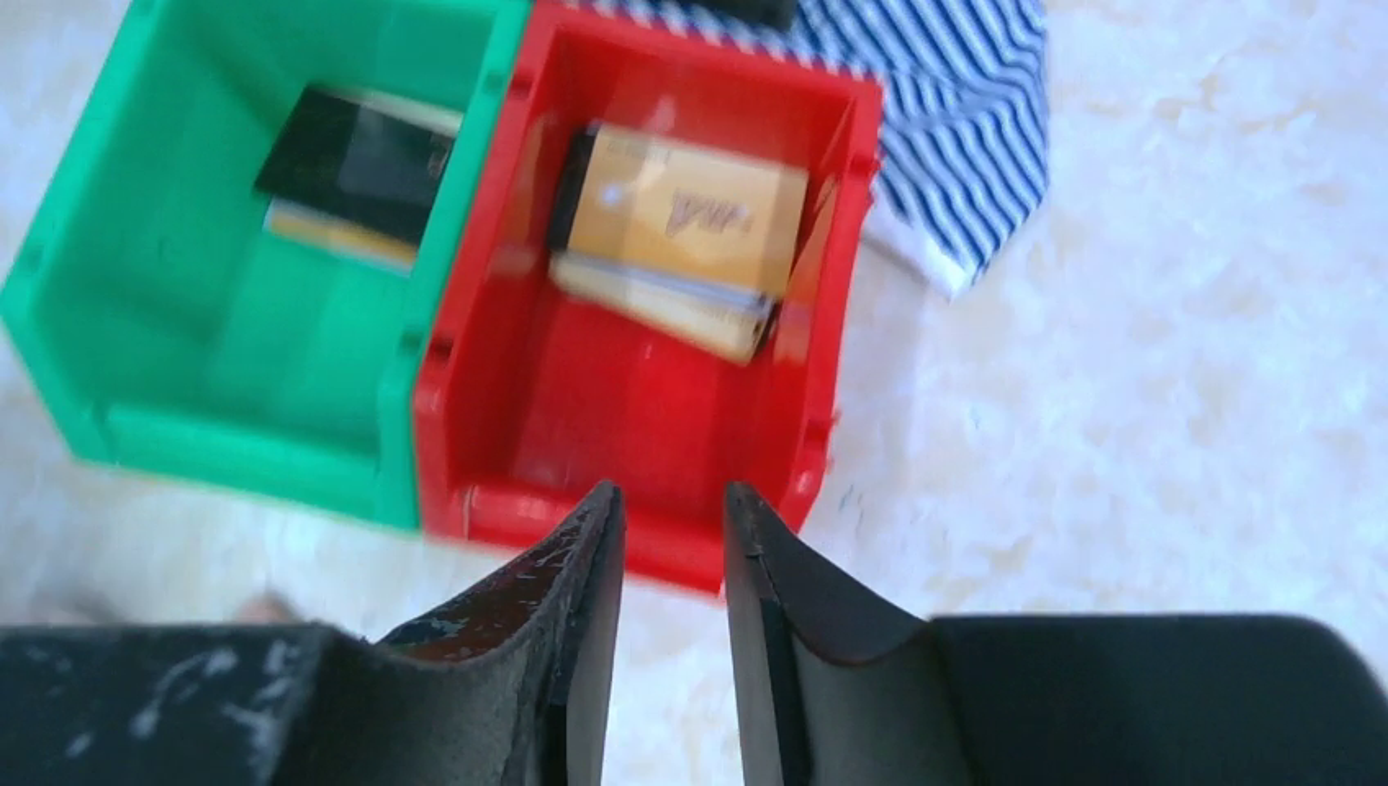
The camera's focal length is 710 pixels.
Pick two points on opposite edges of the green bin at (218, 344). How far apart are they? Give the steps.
Physical span ≈ 12.0 cm
Edge pixels: (54, 176), (451, 261)
Apparent span = √((451 - 54)² + (261 - 176)²) = 406 px
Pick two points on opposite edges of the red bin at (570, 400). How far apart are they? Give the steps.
Physical span ≈ 11.9 cm
Edge pixels: (457, 259), (838, 353)
Apparent span = √((838 - 457)² + (353 - 259)²) = 392 px
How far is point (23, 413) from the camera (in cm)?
27.0
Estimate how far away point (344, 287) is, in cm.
28.6
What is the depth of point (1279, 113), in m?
0.336
